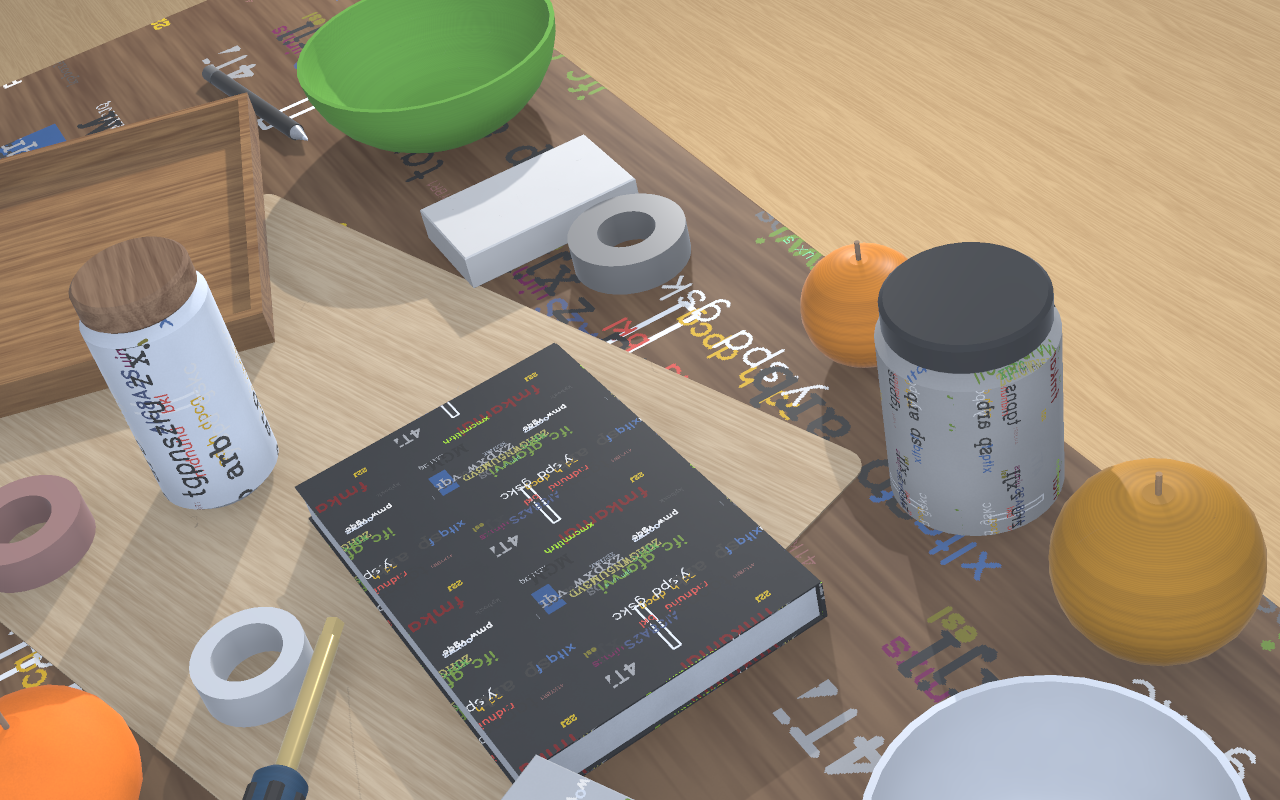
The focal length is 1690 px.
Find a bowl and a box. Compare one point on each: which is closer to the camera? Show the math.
Bowl: pixel (427, 69), depth ≈ 109.2 cm
Box: pixel (523, 209), depth ≈ 93.1 cm
Comparison: 93.1 < 109.2
Answer: box
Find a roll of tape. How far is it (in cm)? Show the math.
Position in the image: (636, 259)
Opposite edges: (572, 258), (687, 229)
Span in pixels = √((687 − 572)² + (258 − 229)²) = 119 px
Actual span ≈ 6.3 cm
Depth = focal length × actual span ÷ span in pixels = 1690 × 6.3 ÷ 119 = 89.5 cm
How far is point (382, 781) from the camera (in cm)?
68.2
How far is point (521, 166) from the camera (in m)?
0.964
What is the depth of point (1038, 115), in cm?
224.1
